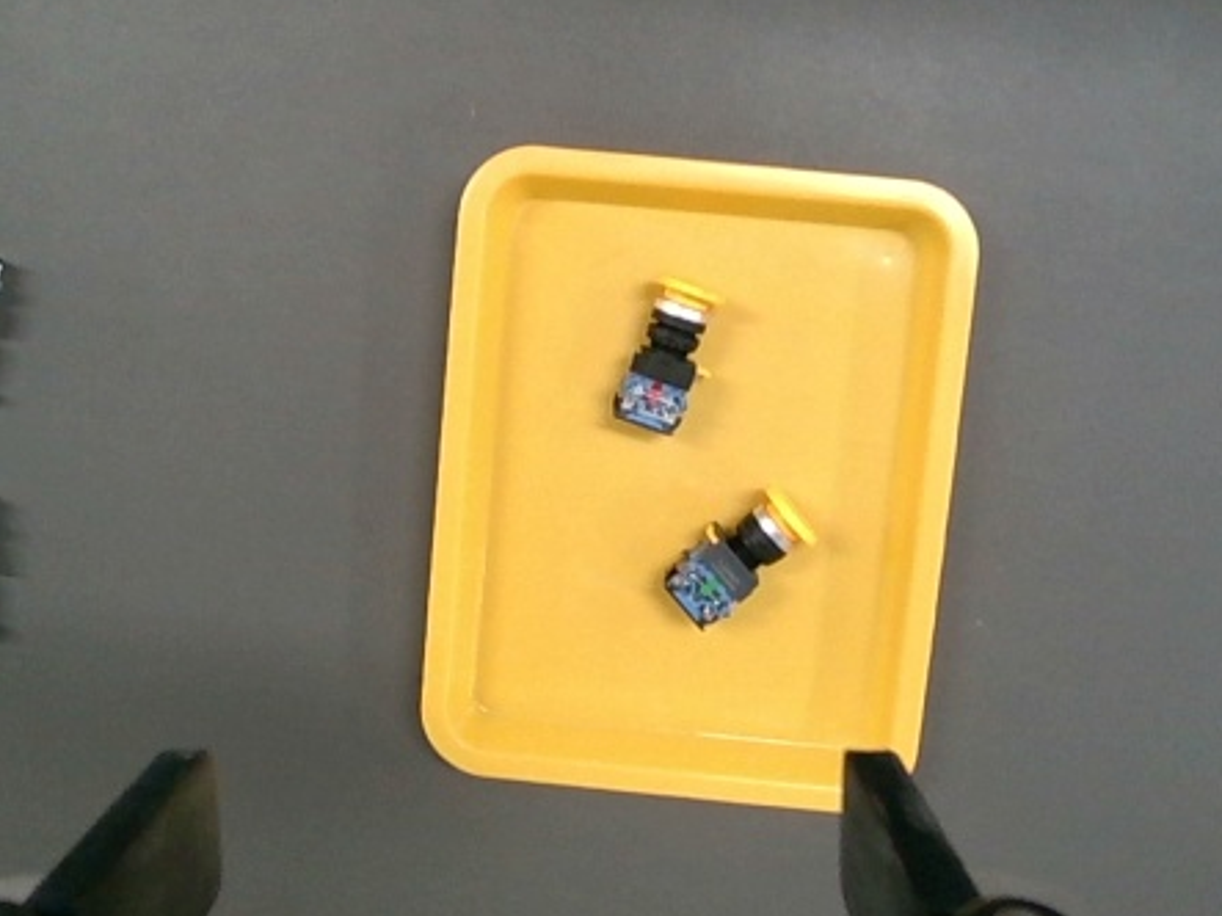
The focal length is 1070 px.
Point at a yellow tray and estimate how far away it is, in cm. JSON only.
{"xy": [566, 671], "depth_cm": 59.5}
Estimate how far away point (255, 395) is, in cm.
59.2
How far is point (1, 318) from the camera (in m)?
0.595
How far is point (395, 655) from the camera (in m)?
0.602
